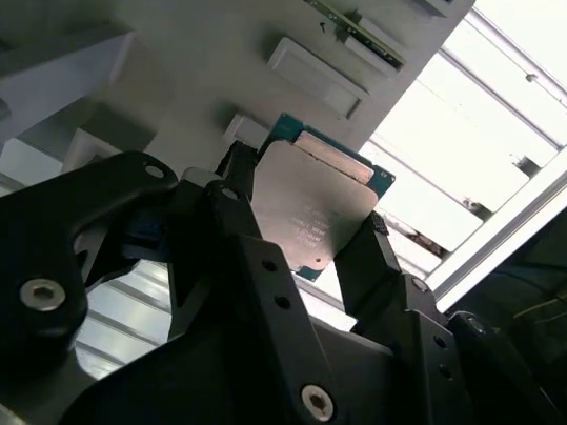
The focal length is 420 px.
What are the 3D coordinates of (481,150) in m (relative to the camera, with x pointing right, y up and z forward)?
(0.124, 0.039, 0.263)

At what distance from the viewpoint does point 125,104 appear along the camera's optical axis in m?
0.24

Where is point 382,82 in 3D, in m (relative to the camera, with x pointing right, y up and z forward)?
(0.055, 0.072, 0.233)

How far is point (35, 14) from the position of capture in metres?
0.22

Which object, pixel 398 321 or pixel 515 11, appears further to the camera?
pixel 515 11

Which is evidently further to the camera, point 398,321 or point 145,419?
point 398,321

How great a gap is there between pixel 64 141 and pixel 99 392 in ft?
0.76

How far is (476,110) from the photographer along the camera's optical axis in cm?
25.0

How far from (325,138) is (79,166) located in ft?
0.50

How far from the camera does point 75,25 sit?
0.22 metres

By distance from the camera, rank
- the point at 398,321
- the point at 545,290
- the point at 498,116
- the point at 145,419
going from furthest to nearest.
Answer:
1. the point at 545,290
2. the point at 498,116
3. the point at 398,321
4. the point at 145,419

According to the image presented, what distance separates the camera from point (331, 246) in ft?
0.50

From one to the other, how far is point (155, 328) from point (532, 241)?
1.21m

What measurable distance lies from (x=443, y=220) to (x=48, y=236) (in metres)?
0.26

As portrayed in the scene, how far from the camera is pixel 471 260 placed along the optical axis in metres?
0.30

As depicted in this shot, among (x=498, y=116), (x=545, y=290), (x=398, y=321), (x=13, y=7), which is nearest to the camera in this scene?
(x=398, y=321)

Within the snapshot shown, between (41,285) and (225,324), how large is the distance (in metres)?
0.03

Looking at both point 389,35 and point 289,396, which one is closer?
point 289,396

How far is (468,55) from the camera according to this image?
0.23m

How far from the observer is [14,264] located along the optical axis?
0.07 meters

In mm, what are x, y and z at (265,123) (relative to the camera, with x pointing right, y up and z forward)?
(-10, 52, 244)

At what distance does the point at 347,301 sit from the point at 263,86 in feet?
0.46

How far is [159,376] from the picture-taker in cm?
6.5
